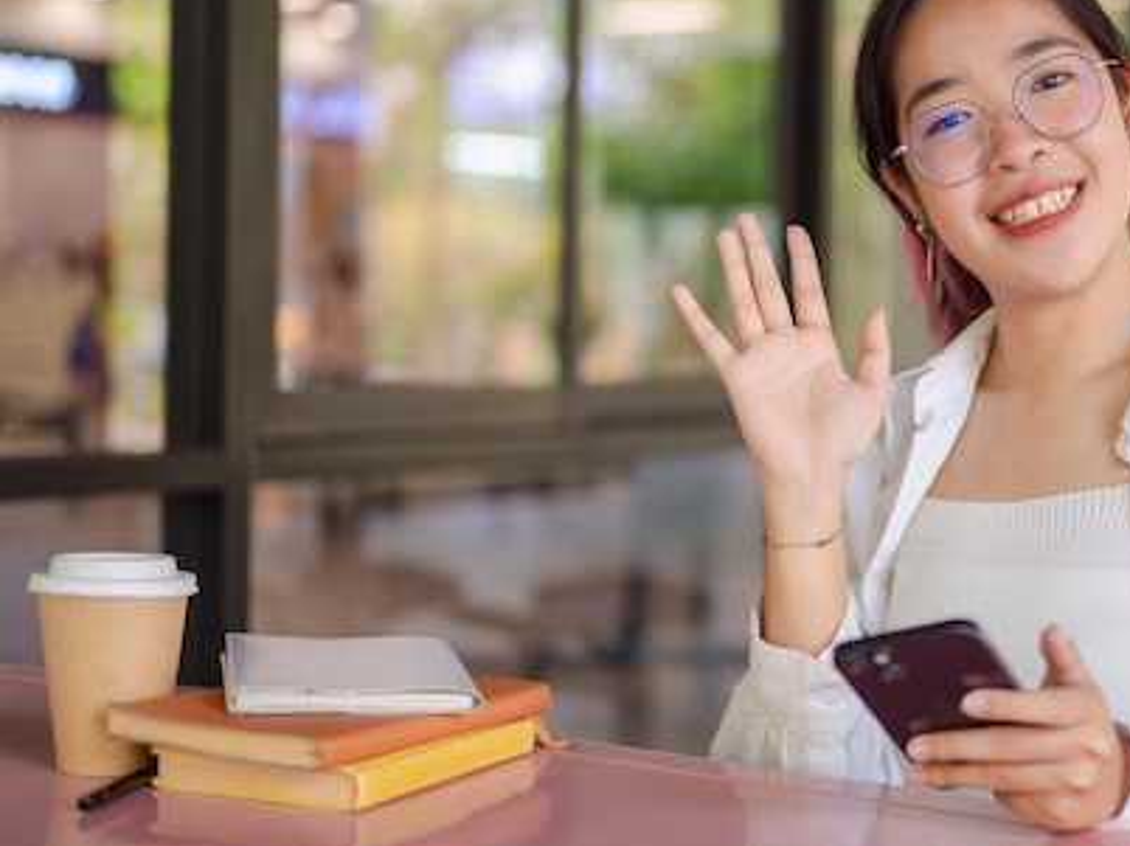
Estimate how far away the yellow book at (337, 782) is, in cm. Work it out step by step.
Opposite edges: (156, 772), (553, 741)
Physical size ≈ 27.6 cm
Apparent size = √((553 - 156)² + (772 - 741)²) = 398 px
Focal length ≈ 2340 px
Depth = focal length · physical size / apparent size = 2340 · 27.6 / 398 = 162.3 cm
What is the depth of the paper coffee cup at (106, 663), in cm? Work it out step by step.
Opposite edges: (113, 550), (113, 779)
Physical size ≈ 16.9 cm
Apparent size = 779 - 550 = 229 px
Depth = focal length · physical size / apparent size = 2340 · 16.9 / 229 = 172.7 cm
